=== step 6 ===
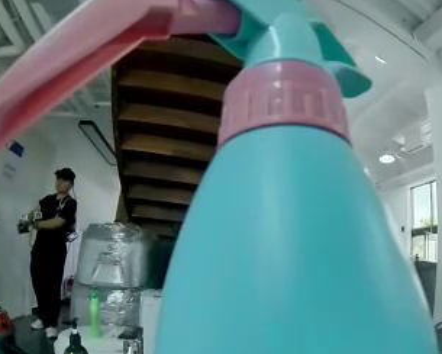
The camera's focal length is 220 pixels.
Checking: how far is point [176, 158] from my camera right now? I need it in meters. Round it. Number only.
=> 2.2
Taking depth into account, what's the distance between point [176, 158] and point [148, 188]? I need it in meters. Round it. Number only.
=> 0.5
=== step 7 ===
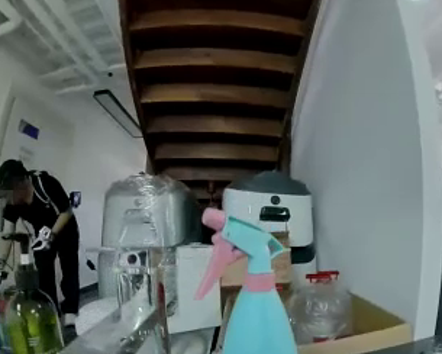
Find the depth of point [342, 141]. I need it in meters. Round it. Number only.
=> 1.1
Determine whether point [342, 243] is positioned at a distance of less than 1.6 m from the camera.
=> yes
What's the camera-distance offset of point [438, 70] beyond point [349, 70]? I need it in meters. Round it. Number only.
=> 3.0
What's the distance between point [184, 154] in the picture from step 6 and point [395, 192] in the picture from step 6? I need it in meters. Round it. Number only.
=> 7.6
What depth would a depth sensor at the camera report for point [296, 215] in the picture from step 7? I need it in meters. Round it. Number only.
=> 1.1
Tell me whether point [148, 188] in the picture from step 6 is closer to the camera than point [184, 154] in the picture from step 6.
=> no
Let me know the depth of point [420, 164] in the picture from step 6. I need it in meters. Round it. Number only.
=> 5.2
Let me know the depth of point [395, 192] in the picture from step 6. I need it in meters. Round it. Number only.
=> 6.2
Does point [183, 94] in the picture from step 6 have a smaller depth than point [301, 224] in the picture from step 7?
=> no
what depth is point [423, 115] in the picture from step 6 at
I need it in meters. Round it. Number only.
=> 4.3
